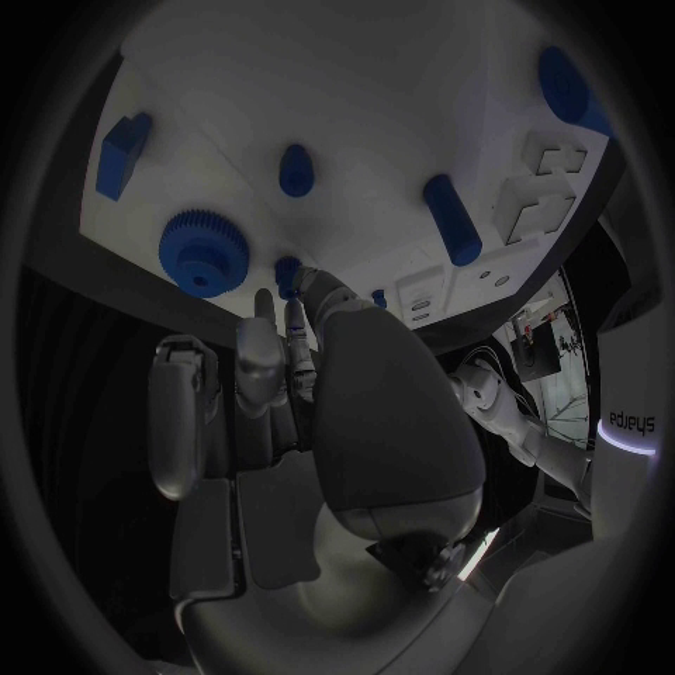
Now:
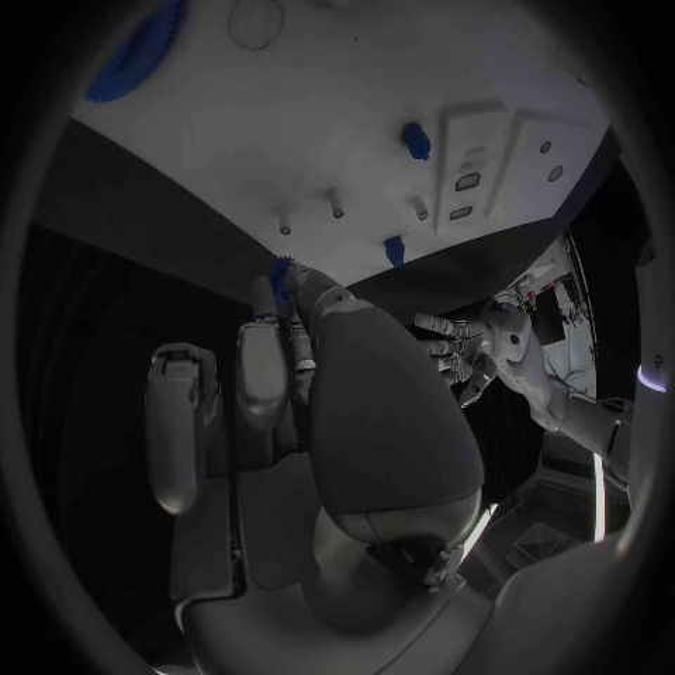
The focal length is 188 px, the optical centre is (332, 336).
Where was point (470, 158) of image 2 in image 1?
[420, 296]
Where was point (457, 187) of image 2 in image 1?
[414, 308]
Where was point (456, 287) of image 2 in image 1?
[437, 343]
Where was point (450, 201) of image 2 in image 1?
[411, 314]
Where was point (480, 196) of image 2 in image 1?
[434, 307]
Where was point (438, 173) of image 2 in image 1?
[399, 303]
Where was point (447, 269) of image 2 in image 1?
[424, 336]
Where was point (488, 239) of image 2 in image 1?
[455, 317]
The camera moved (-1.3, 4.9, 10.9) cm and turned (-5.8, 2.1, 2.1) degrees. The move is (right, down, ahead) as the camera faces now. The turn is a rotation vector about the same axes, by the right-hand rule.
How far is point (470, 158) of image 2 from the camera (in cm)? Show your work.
Match in image 1: (420, 296)
Lens distortion: too large to triangulate
Depth by eye ≈ 9.8 cm
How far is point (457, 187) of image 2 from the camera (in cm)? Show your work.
Match in image 1: (414, 308)
Lens distortion: too large to triangulate
Depth by eye ≈ 12.5 cm
